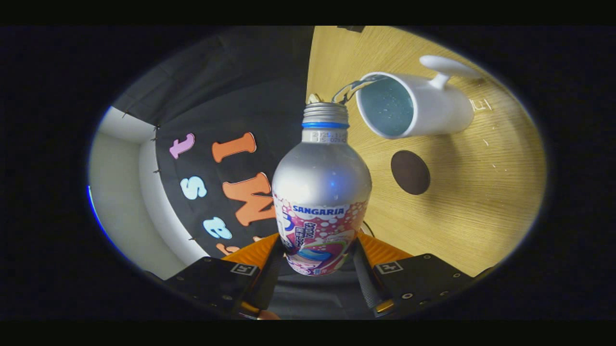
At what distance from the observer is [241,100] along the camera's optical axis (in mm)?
688

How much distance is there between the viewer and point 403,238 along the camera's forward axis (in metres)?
0.279

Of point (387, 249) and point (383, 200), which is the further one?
point (383, 200)

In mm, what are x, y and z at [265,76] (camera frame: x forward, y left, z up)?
(656, 250, 647)

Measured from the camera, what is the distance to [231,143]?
75.5 cm

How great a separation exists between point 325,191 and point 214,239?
1104mm

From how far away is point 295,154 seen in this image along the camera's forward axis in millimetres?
89

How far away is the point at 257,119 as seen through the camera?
74.9cm

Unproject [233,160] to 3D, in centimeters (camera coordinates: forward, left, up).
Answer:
(78.4, 43.0, 11.7)

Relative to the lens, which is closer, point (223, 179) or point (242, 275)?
point (242, 275)

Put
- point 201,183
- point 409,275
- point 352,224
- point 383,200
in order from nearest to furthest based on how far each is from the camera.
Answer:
point 409,275 < point 352,224 < point 383,200 < point 201,183

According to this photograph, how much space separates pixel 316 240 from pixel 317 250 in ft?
0.039

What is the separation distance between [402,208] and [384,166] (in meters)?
0.099

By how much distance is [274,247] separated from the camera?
111mm

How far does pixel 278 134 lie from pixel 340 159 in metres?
0.782

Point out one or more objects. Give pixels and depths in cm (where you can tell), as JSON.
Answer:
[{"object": "wood-grain desk", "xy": [481, 192]}, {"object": "glossy white handled cup", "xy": [435, 108]}, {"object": "pink printed label", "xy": [330, 228], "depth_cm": 8.9}]

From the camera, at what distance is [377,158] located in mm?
293

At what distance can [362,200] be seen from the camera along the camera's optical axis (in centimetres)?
8.9
